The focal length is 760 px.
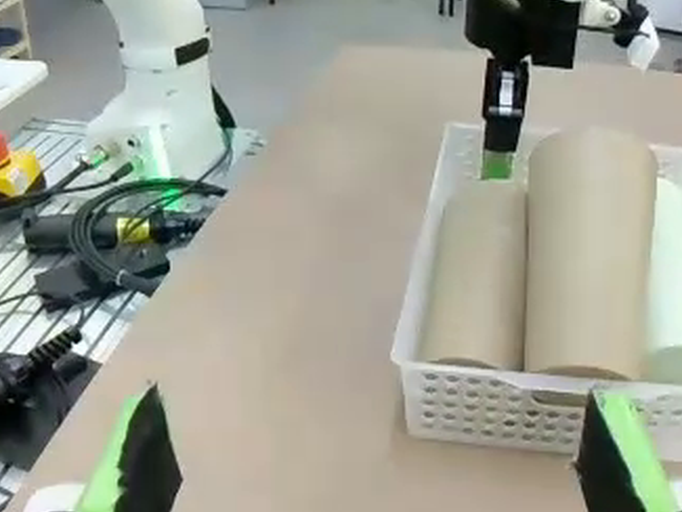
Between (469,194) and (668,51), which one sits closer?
(469,194)

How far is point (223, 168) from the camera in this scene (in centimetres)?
100.6

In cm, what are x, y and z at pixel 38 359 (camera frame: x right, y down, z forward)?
(-27.9, 9.9, 66.4)

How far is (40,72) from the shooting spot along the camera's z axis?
1.210 meters

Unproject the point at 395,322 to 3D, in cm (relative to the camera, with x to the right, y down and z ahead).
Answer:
(3.9, 4.8, 54.9)

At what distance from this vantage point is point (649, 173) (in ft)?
1.450

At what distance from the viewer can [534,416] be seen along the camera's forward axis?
418 millimetres

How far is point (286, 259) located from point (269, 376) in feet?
0.445

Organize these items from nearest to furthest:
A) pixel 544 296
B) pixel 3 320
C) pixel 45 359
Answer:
pixel 544 296 < pixel 45 359 < pixel 3 320

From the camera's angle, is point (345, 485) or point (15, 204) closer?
point (345, 485)

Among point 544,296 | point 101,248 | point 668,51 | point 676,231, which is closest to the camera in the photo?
point 544,296

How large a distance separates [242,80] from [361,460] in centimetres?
268.4

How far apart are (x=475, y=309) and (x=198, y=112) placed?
614 mm

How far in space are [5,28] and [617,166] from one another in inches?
141.55

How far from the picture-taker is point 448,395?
419mm

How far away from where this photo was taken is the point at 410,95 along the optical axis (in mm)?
882

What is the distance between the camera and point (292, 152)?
2.514 ft

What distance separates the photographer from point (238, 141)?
1.069m

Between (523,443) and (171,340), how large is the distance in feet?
0.835

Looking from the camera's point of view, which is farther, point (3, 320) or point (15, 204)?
point (15, 204)

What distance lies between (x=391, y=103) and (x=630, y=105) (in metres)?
0.288

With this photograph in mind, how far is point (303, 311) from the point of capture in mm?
560

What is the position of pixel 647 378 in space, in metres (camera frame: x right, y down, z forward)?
(0.180, 0.075, 0.423)
